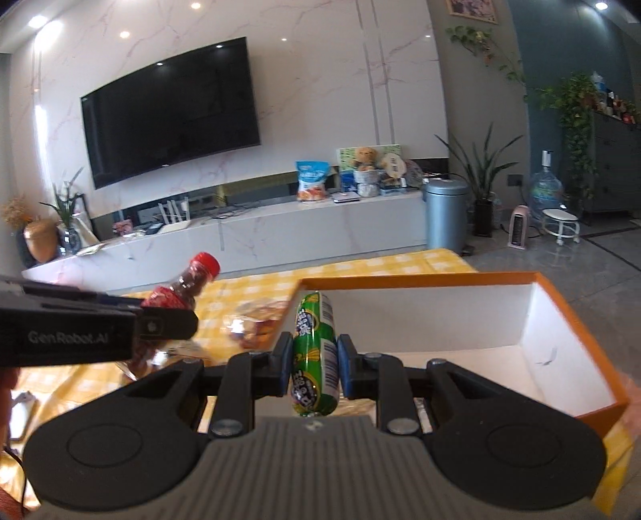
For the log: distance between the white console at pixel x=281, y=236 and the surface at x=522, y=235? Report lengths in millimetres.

1428 millimetres.

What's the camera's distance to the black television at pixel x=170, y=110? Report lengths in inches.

57.3 inches.

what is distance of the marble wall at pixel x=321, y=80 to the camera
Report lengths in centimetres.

154.0 centimetres.

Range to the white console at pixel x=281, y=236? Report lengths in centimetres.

166.9 centimetres.

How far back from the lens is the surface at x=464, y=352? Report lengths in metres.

0.354 metres.

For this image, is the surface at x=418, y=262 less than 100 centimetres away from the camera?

Yes.

